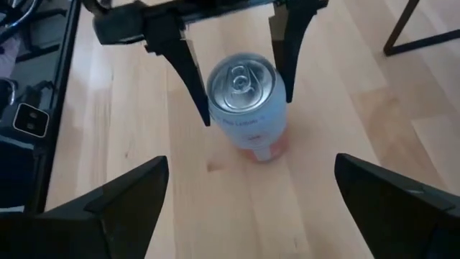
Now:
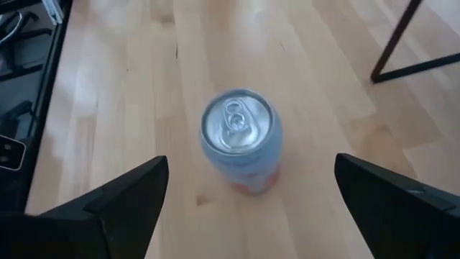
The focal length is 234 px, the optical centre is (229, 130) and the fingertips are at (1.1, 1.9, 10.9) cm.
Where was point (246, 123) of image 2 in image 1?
[249, 84]
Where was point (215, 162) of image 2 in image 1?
[221, 123]
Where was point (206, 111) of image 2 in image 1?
[213, 74]
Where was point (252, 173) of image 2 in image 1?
[255, 134]
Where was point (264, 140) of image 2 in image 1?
[265, 100]
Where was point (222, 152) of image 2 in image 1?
[226, 112]
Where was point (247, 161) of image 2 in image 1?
[250, 120]
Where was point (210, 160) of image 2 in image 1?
[217, 123]
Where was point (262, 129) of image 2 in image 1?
[264, 90]
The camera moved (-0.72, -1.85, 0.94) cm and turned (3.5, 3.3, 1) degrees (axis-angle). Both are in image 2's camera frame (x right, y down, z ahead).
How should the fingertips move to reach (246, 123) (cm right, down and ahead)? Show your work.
Match in image 1: (249, 84)
Lens distortion: small
Without the rotation = (249, 84) rotated by (-3.5, -3.3, -1) degrees = (235, 99)
Shift in y = 99 − 123 = -24 px
Pixels from centre = 99 − 130 = -31 px
Depth = (focal length × move down − pixels from centre × move ahead) / shift = (234 × (-1.85) − (-31) × 0.94) / (-24) = (-432.9 − (-29.14)) / (-24) = -403.76 / (-24) = 16.8 cm
Right of the camera = (x − centre x) × depth / focal length = (246 − 229) × 16.8 / 234 = 1.2 cm
Down from the camera = (y − centre y) × depth / focal length = (123 − 130) × 16.8 / 234 = -0.5 cm
From the fingertips = (right, down, depth) − fingertips = (1.2, -0.5, 16.8) − (1.1, 1.9, 10.9) = (0.1, -2.4, 5.9) cm
Between the fingers? no
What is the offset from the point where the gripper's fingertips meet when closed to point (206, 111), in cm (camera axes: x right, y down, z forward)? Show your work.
Match in image 1: (213, 74)
Lens distortion: small
Without the rotation = (213, 74) rotated by (-3.5, -3.3, -1) degrees = (199, 89)
Shift in y = 89 − 111 = -22 px
Pixels from centre = 89 − 130 = -41 px
Depth = (focal length × move down − pixels from centre × move ahead) / shift = (234 × (-1.85) − (-41) × 0.94) / (-22) = (-432.9 − (-38.54)) / (-22) = -394.36 / (-22) = 17.9 cm
Right of the camera = (x − centre x) × depth / focal length = (206 − 229) × 17.9 / 234 = -1.8 cm
Down from the camera = (y − centre y) × depth / focal length = (111 − 130) × 17.9 / 234 = -1.5 cm
From the fingertips = (right, down, depth) − fingertips = (-1.8, -1.5, 17.9) − (1.1, 1.9, 10.9) = (-2.9, -3.4, 7.0) cm
Between the fingers? no
